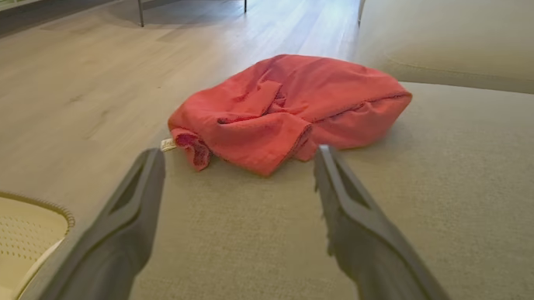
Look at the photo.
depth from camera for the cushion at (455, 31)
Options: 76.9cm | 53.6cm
76.9cm
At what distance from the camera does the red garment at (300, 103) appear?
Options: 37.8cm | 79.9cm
37.8cm
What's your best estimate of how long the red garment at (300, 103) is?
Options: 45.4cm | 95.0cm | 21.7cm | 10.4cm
21.7cm
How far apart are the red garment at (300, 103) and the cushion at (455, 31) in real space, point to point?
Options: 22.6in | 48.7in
22.6in
